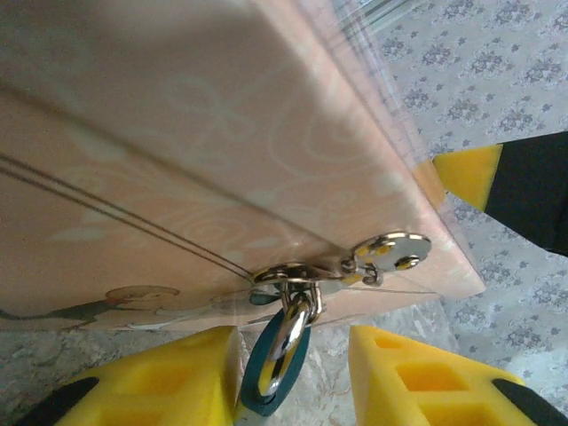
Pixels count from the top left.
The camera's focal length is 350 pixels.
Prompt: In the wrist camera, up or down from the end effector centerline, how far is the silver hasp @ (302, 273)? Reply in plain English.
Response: In the tool frame, the silver hasp @ (302, 273)'s up/down displacement from the approach line is 2.4 centimeters up.

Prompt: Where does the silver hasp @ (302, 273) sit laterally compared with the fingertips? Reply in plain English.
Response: Compared with the fingertips, the silver hasp @ (302, 273) sits off to the side by 0.2 centimeters to the right.

